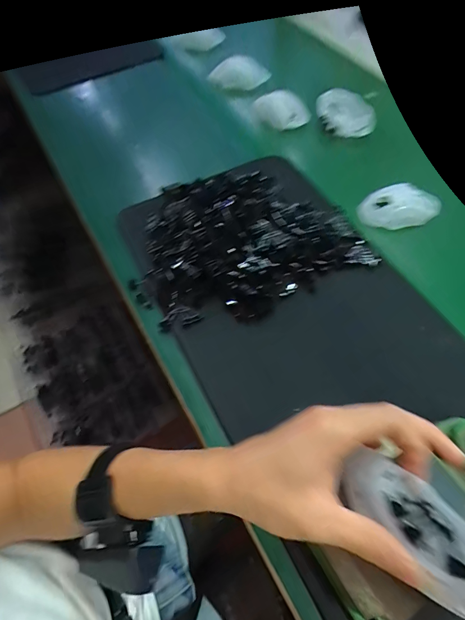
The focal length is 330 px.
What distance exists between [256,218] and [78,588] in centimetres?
45.2

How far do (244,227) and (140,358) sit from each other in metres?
0.759

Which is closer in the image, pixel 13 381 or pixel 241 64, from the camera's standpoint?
pixel 241 64

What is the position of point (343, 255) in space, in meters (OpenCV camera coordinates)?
(0.150, -0.074, 0.447)

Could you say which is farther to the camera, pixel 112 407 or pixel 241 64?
pixel 112 407

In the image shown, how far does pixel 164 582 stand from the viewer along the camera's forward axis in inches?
14.33

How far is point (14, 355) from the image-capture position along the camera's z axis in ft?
3.484

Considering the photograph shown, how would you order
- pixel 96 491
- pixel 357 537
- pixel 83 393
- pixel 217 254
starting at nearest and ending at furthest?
pixel 357 537, pixel 96 491, pixel 217 254, pixel 83 393

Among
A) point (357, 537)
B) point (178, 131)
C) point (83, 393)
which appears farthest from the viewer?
point (83, 393)

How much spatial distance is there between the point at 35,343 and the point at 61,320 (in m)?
0.104

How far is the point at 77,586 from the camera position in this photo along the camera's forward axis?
31.9 cm

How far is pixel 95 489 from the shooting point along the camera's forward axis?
259 millimetres

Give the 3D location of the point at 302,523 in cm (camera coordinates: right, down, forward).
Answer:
(4.1, 12.5, 19.4)

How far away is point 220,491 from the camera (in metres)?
0.211

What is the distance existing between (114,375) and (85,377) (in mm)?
88

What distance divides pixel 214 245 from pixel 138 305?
0.123m

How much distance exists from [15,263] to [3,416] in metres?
0.533

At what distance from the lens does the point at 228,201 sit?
465 millimetres

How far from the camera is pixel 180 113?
0.818 meters

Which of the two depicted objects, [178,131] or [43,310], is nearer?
[178,131]

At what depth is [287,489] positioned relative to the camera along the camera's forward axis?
7.74 inches

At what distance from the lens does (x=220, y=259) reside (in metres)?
0.418

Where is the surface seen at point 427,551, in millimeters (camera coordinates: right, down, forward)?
(106, 132, 180)
